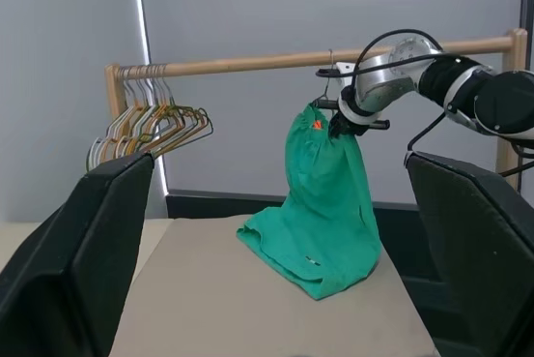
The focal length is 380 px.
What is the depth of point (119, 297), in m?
0.078
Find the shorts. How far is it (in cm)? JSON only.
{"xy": [325, 202], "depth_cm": 67.5}
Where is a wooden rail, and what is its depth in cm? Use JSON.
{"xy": [253, 64], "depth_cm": 74.6}
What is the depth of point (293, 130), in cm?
70.8
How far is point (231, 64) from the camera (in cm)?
76.1
